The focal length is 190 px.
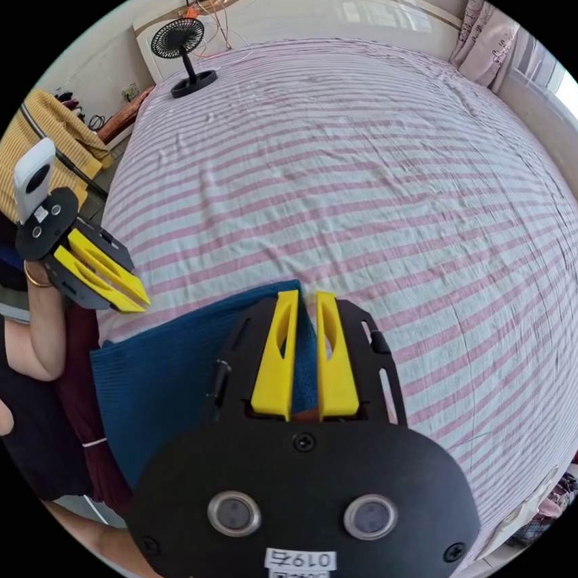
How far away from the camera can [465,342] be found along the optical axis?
16.7cm

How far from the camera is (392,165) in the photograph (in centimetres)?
25.0

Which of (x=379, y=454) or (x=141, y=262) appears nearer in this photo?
(x=379, y=454)

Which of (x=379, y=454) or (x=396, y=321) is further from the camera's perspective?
(x=396, y=321)

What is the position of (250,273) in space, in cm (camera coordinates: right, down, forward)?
(-4.6, -1.9, 22.7)

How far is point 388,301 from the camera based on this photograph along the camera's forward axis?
19.8 centimetres

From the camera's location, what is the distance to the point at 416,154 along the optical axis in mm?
253

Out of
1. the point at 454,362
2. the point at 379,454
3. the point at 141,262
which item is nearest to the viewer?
the point at 379,454

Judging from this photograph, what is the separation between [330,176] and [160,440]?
43.7cm

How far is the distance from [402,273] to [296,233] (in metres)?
0.140

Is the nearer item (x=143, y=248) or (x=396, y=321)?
(x=396, y=321)

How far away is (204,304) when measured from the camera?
0.740 ft

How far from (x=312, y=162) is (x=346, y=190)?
0.250 feet

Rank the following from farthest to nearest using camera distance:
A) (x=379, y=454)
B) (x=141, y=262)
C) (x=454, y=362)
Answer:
(x=141, y=262) → (x=454, y=362) → (x=379, y=454)

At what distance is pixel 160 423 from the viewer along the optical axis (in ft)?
0.576

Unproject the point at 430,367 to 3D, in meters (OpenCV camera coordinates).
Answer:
(0.159, 0.089, 0.168)

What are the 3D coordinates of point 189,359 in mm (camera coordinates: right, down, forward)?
(-113, 77, 191)

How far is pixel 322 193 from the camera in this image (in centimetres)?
24.5

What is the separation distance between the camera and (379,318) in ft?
0.636

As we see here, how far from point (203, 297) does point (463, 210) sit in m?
0.419

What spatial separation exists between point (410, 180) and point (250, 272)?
28.5 cm

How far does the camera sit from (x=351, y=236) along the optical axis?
0.737 feet

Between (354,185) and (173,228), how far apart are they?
0.277 metres
